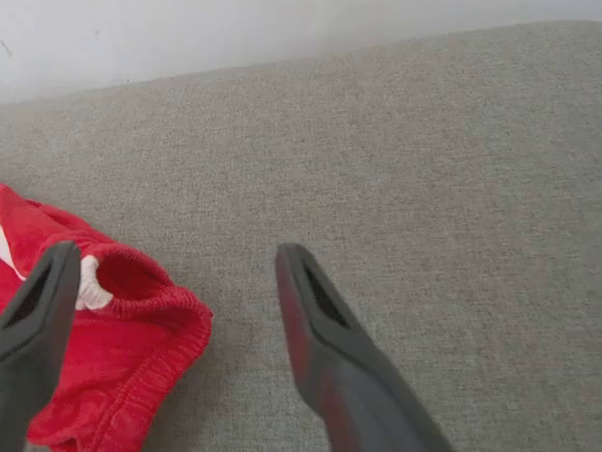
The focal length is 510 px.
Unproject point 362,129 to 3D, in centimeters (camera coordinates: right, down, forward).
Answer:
(3.8, -6.1, 33.9)

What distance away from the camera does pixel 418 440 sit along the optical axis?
0.070 metres

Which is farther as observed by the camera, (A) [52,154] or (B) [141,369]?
(A) [52,154]

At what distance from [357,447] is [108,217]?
9.91 inches

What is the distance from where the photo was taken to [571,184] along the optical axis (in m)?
0.302

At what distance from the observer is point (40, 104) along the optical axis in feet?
1.364

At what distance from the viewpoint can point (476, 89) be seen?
0.363 m

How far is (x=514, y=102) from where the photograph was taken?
0.353 meters

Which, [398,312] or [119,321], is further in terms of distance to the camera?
[398,312]

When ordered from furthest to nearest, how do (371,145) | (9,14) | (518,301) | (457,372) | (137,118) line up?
(9,14) → (137,118) → (371,145) → (518,301) → (457,372)

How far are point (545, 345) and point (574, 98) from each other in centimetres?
18.4

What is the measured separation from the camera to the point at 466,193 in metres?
0.297

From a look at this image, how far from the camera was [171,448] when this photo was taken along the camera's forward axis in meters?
0.211

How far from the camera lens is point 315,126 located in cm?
34.3

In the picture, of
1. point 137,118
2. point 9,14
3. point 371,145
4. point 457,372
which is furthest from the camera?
point 9,14

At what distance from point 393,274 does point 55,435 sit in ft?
0.544

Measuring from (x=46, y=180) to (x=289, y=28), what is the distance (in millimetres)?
299

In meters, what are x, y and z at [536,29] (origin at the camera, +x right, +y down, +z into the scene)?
(0.176, -0.151, 0.429)

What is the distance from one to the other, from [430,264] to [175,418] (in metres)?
0.138

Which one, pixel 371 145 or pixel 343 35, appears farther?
pixel 343 35

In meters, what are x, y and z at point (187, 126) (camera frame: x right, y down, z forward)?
(-0.079, -0.070, 0.354)

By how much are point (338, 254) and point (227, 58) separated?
33.6cm

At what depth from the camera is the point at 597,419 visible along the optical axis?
8.77 inches
